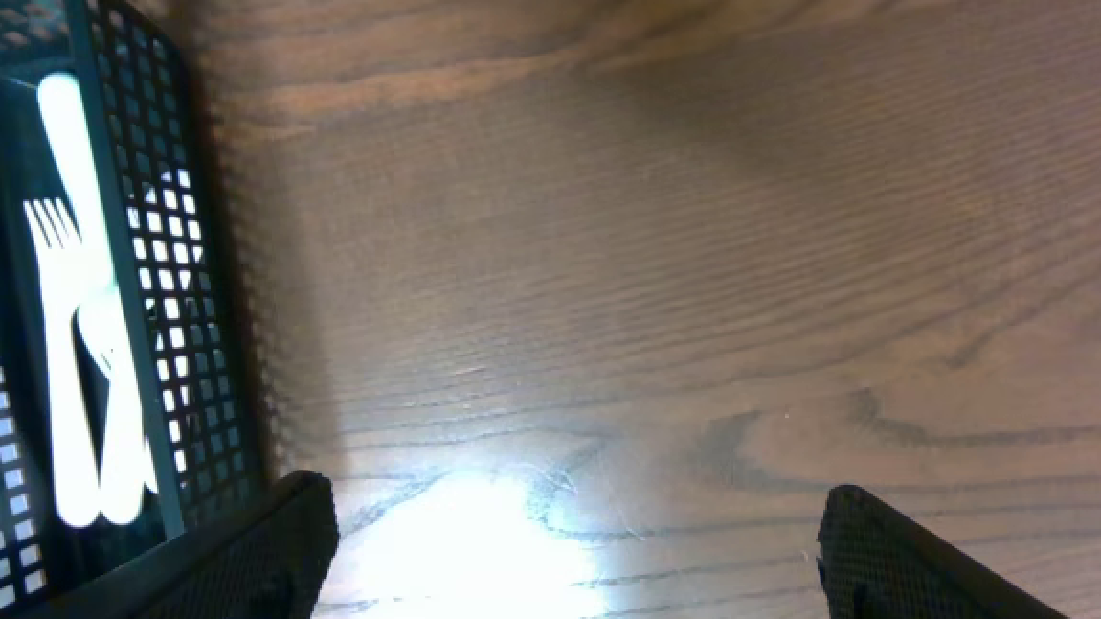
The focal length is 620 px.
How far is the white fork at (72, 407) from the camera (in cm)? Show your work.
True size: about 15.8 cm
Opposite edges: (52, 200), (85, 526)
Size in the image = sqrt((85 - 52)^2 + (526 - 200)^2) = 328 px
Depth = focal length * true size / size in the image = 620 * 15.8 / 328 = 29.9 cm
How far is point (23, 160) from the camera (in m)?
0.301
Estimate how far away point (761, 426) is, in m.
0.307
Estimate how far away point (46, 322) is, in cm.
29.6
